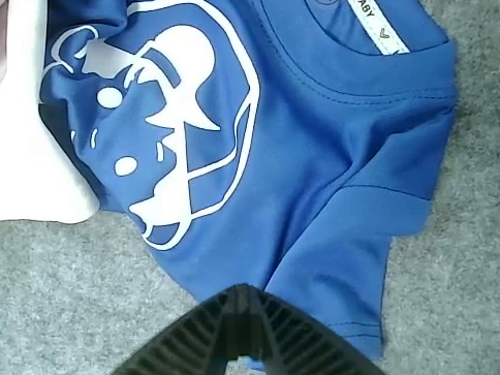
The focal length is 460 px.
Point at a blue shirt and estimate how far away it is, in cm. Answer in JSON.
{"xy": [230, 110], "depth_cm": 22.3}
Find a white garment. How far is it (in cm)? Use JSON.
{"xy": [10, 172], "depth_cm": 23.7}
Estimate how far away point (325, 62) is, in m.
0.23
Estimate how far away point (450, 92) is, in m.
0.22
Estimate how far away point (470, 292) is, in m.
0.24
